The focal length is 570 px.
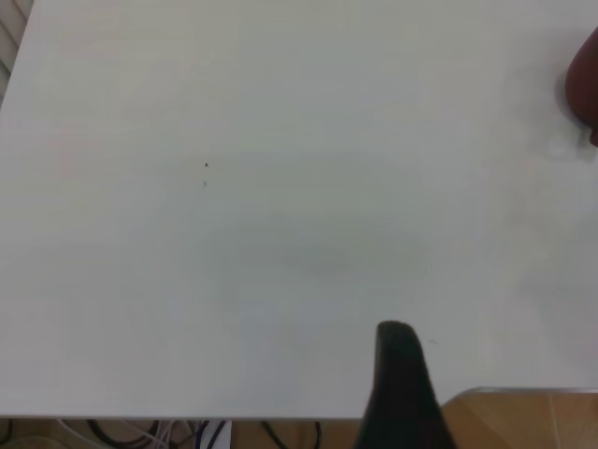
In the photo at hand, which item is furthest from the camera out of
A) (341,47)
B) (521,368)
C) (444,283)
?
(341,47)

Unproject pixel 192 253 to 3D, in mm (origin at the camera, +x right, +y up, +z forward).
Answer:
(-101, -20, 515)

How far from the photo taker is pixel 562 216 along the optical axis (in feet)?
1.684

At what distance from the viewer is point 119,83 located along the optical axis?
605 millimetres

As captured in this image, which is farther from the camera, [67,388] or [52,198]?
[52,198]

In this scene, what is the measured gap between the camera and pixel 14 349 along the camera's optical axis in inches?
19.14

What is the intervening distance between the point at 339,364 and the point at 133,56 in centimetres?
39.5

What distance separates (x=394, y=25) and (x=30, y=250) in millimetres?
431

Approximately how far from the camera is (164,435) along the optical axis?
53.95 inches

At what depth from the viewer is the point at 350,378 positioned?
101 millimetres

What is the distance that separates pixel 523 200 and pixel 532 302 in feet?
0.318

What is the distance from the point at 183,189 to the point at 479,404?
1217mm

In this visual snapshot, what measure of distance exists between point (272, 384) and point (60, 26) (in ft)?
1.531

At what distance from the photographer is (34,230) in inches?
21.02

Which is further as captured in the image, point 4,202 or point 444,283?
point 4,202

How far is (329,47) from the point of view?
24.10 inches

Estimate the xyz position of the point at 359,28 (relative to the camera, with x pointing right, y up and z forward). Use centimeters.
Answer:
(5.8, 21.9, 62.1)

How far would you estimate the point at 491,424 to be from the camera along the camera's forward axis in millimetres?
1480

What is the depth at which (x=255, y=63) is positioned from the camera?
608mm

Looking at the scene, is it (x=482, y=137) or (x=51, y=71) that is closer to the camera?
(x=482, y=137)

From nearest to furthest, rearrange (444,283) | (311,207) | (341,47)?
(444,283) < (311,207) < (341,47)

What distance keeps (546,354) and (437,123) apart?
236mm

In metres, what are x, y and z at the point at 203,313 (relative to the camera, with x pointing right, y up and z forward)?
(-0.088, -0.071, 0.491)
